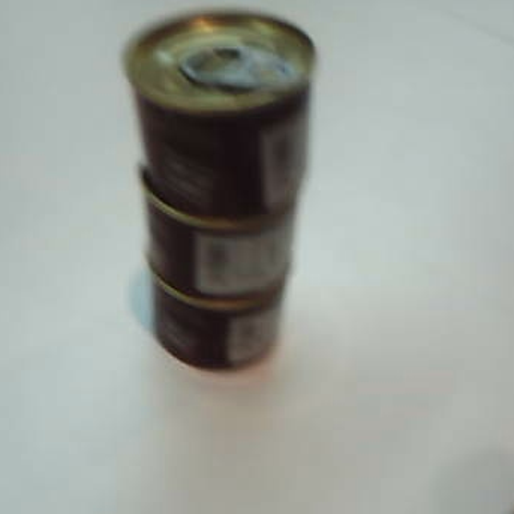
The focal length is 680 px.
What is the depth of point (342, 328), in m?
0.274
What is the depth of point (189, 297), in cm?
23.2
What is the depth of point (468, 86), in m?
0.401
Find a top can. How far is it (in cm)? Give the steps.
Pixel: (204, 63)
Edges: (125, 62), (313, 62)
Span in pixels = 313 - 125 = 188 px
True span: about 5.3 cm
Depth = focal length * true span / span in pixels = 680 * 5.3 / 188 = 19.2 cm
